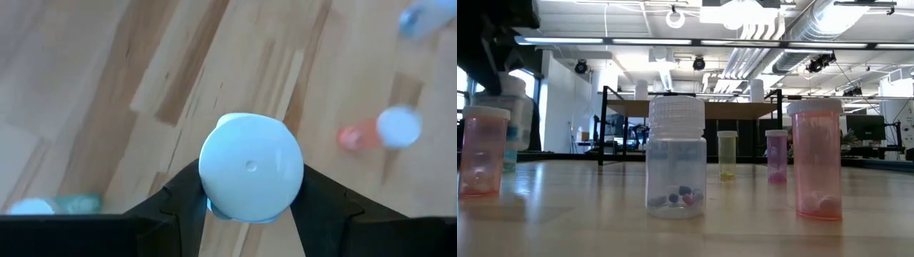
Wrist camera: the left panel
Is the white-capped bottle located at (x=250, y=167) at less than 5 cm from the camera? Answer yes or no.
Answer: No
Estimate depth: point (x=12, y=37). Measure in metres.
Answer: 0.201 m
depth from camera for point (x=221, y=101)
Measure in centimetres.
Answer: 20.9 cm
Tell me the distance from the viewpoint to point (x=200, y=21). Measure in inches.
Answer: 8.7 in
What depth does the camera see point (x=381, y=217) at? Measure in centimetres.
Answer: 5.8 cm
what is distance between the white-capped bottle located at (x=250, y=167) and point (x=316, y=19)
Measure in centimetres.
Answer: 21.2 cm
